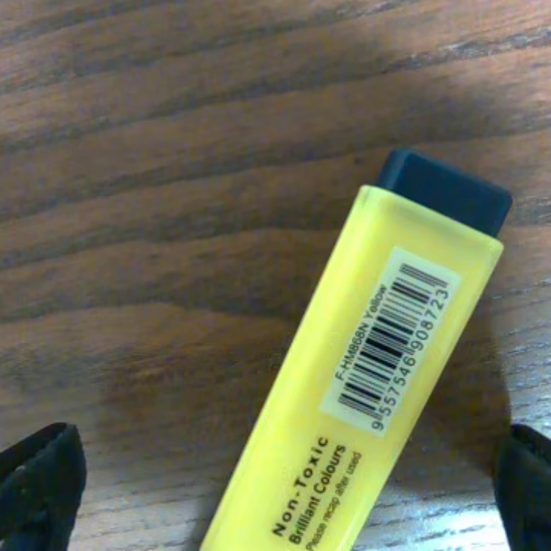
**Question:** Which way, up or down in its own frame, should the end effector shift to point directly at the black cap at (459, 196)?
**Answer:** Go up.

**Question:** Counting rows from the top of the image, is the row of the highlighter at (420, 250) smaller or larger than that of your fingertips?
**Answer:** The row number is smaller for the highlighter at (420, 250).

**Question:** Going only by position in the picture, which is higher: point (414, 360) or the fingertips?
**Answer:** In the picture, point (414, 360) appears higher than the fingertips.

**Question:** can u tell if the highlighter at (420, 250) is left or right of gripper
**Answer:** Confirmed: right.

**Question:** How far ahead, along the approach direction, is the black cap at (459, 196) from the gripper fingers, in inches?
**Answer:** Roughly 0.3 in ahead of the tips.

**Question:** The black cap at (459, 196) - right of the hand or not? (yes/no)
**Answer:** Yes.

